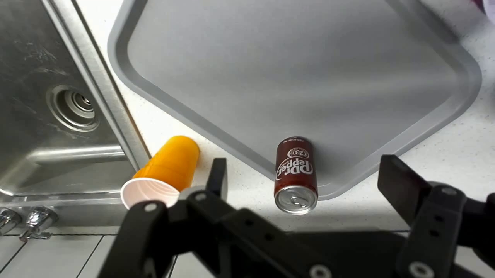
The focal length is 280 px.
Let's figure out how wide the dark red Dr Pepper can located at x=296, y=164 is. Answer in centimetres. Around 5.3 centimetres.
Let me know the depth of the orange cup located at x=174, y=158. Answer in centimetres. Around 40.2 centimetres.
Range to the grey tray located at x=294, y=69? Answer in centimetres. Around 36.7 centimetres.
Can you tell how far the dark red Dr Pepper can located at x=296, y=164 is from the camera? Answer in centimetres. Around 37.4 centimetres.
